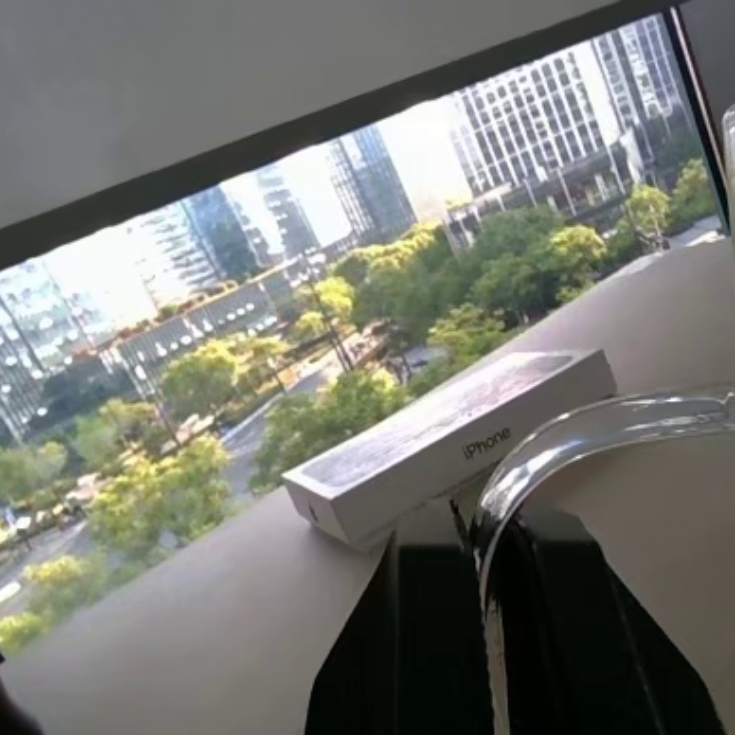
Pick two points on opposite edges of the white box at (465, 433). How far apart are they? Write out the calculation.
Physical span ~ 18.9 cm
Opposite edges: (310, 520), (603, 356)
Span in the image = sqrt((603 - 310)**2 + (520 - 356)**2) = 336 px
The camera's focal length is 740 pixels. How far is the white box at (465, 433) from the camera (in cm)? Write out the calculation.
Distance from the camera = focal length * physical span / span in the image = 740 * 18.9 / 336 = 41.6 cm
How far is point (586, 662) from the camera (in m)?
0.065
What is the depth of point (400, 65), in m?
0.607
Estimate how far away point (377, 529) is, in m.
0.376
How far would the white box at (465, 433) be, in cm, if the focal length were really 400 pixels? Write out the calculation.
Distance from the camera = focal length * physical span / span in the image = 400 * 18.9 / 336 = 22.5 cm
